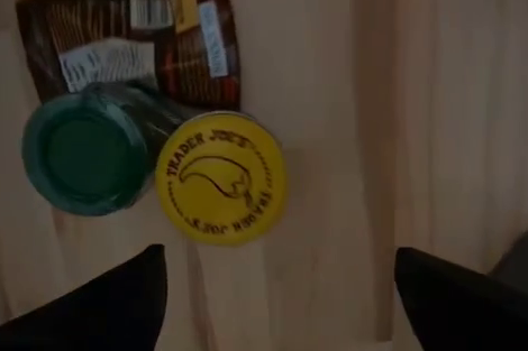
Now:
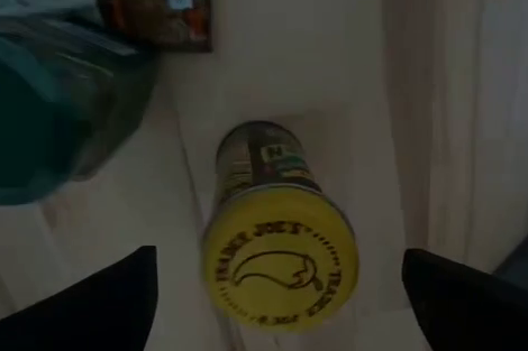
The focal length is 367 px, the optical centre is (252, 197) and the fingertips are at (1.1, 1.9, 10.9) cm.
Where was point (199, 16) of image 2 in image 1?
[232, 82]
